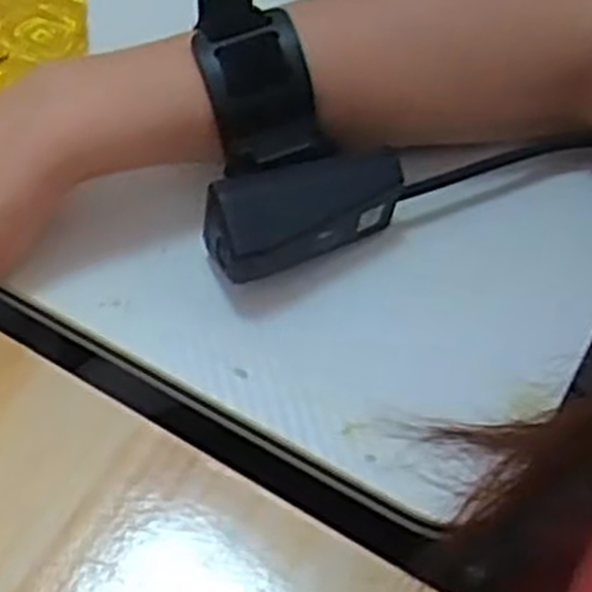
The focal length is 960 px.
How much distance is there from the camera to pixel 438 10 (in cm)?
34.9

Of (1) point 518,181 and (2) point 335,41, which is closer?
(2) point 335,41

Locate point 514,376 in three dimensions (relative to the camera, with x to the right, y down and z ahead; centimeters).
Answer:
(7.4, 2.8, 34.1)

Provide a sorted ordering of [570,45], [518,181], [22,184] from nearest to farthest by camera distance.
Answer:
[22,184] < [570,45] < [518,181]

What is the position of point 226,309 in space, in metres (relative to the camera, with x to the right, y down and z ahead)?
(-0.026, 0.005, 0.350)

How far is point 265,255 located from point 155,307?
0.049m

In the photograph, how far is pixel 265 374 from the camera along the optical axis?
0.337 meters

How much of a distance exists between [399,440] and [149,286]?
10.6 centimetres

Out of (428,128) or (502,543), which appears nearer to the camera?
(502,543)

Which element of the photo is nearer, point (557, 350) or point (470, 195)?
point (557, 350)

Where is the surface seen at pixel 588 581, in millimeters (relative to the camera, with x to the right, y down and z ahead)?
(80, 79, 278)

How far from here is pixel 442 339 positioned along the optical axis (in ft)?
1.148

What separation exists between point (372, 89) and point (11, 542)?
20.0cm

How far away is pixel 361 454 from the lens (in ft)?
1.055

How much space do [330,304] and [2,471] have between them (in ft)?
0.430

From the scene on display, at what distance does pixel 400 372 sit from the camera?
33.9 cm

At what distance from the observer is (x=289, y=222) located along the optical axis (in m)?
0.331

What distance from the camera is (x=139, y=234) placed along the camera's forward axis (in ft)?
1.216

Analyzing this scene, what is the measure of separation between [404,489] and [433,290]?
0.081 metres

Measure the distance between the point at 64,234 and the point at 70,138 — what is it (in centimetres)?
5.5

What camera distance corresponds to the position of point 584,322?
35.3 cm

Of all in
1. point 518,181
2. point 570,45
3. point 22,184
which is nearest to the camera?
point 22,184

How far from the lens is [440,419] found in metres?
0.329
